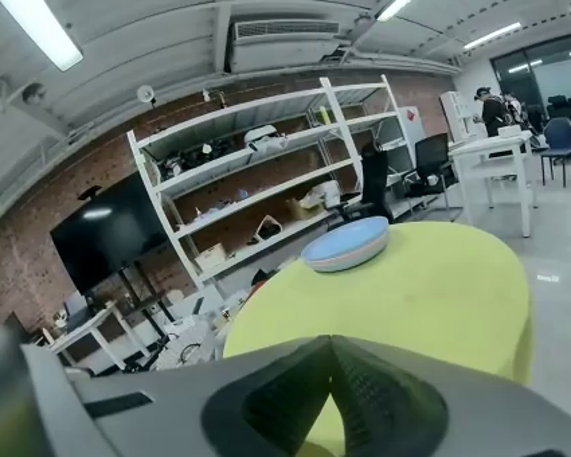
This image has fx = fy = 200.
Report the depth value at point (415, 230). Roughly is fine. Write numbers in words.
forty-seven centimetres

Order point (507, 297) and point (253, 133) by distance to the camera: which is closest?
point (507, 297)

What's the depth to point (507, 164)? Roughly is fine. Write numbers in words.
ninety-seven centimetres

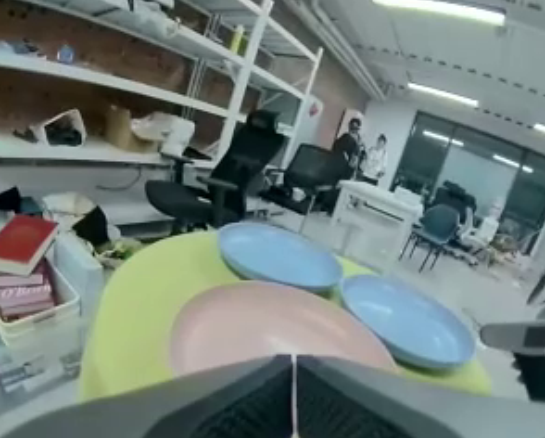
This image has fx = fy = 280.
Report the depth value at the pink plate at pixel (245, 325). Roughly is fine. Write numbers in words.
thirty-three centimetres

Order point (508, 219) and point (108, 19) by distance to the camera: which is closest?
point (108, 19)

What's the depth to point (312, 268)? Roughly is fine. Write numbers in words.
fifty-four centimetres

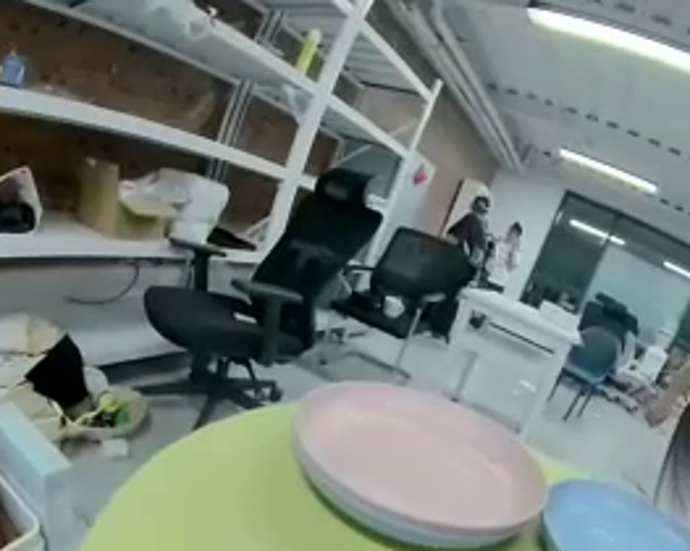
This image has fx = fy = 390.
Report the depth value at the pink plate at pixel (421, 468). Roughly is fine. Write numbers in words.
thirty-four centimetres

Order point (163, 184) and point (680, 132) by distance to the camera: which is closest?
point (163, 184)

What's the depth to point (373, 101)? Roughly is fine. Write numbers in words.
three hundred thirty-two centimetres

